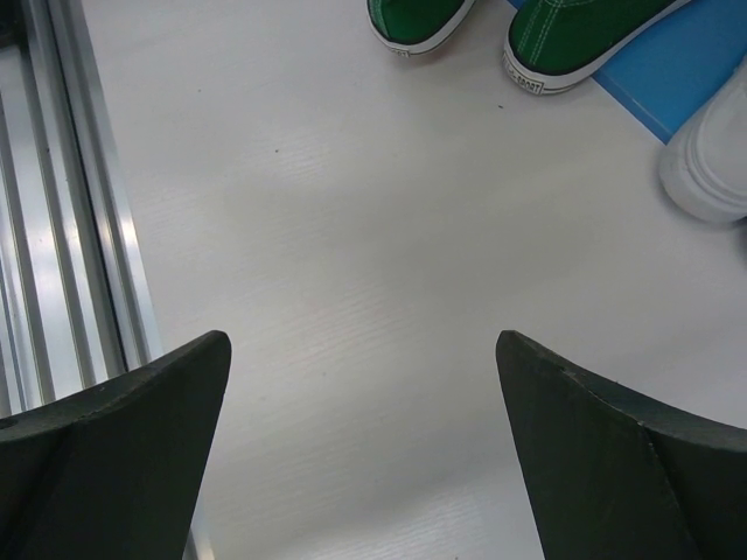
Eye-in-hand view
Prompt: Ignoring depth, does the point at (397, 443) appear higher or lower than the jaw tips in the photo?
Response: In the photo, the point at (397, 443) appears lower than the jaw tips.

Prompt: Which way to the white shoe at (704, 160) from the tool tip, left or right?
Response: I'd say right.

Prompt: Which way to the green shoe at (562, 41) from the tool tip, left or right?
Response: I'd say right.

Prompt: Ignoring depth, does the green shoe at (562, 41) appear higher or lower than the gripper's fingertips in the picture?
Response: The green shoe at (562, 41) is higher in the picture.

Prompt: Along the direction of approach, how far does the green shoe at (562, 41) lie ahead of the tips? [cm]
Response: Roughly 22.7 cm ahead of the tips.

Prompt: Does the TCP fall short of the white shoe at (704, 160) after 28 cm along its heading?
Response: No.

